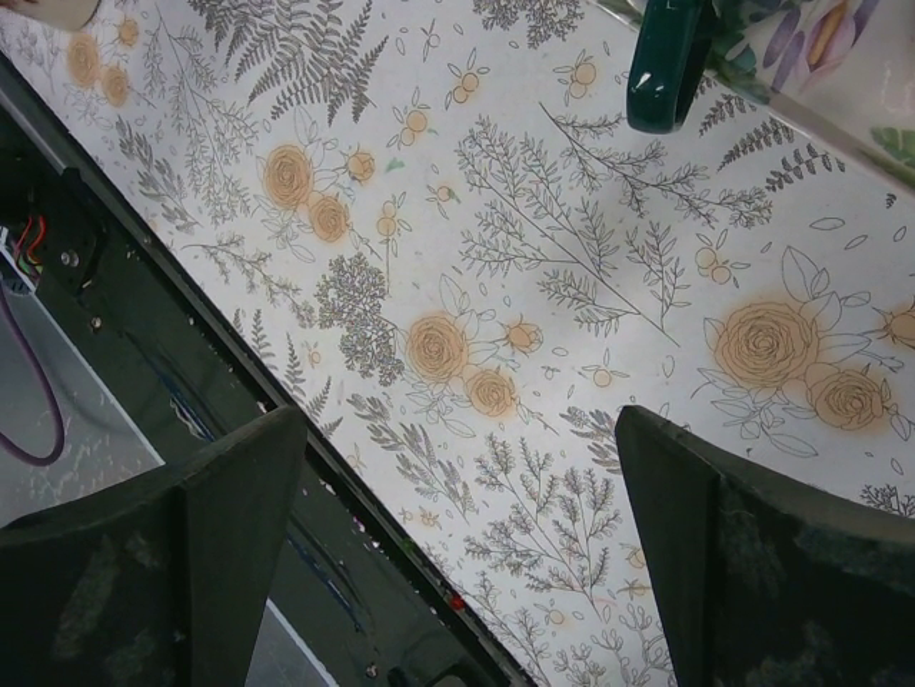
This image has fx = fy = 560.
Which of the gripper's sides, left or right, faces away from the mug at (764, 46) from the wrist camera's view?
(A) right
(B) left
B
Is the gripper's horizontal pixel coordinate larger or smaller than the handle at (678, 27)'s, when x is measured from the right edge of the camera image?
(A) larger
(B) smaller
A
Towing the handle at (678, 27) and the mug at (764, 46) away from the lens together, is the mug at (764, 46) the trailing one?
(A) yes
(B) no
B
